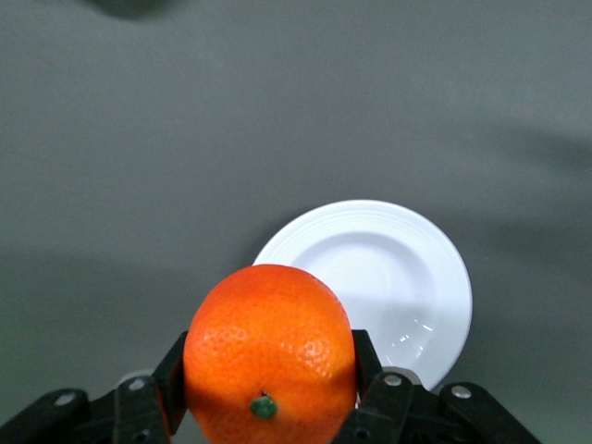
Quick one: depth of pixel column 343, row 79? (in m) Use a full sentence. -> Seen from the camera, pixel column 343, row 79 lies at a depth of 0.336 m.
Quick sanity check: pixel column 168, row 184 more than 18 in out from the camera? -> No.
